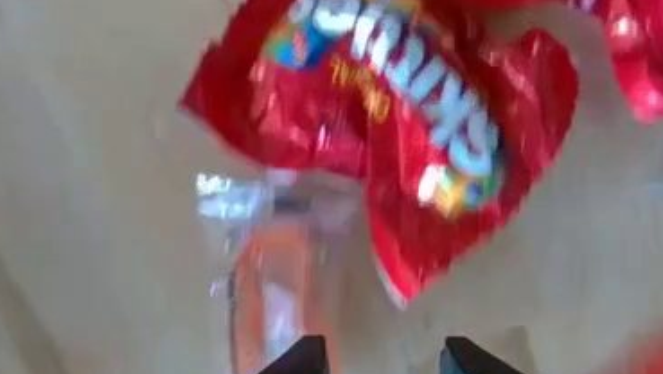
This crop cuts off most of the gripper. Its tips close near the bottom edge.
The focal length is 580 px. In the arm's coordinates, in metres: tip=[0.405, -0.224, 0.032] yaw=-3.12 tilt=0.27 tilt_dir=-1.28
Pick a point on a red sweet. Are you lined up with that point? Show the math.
Red sweet: pixel (354, 83)
Going straight down, the gripper lands at: (387, 328)
Gap right in the picture ≈ -0.008 m
Gap up in the picture ≈ 0.055 m
Picture right, in the arm's axes = (cos(yaw), sin(yaw)) = (cos(-3.12), sin(-3.12)) = (-1.000, -0.022)
Picture up, in the arm's axes = (-sin(yaw), cos(yaw)) = (0.022, -1.000)
Move = gap right × picture right + gap up × picture up = -0.008 × (-1.000, -0.022) + 0.055 × (0.022, -1.000) = (0.009, -0.055) m
New position = tip + move = (0.405, -0.224) + (0.009, -0.055) = (0.414, -0.279) m
Distance to move = √(0.009² + (-0.055)²) = 0.056 m
Lined up (within 0.02 m)? 0.056 ≥ 0.02, so no
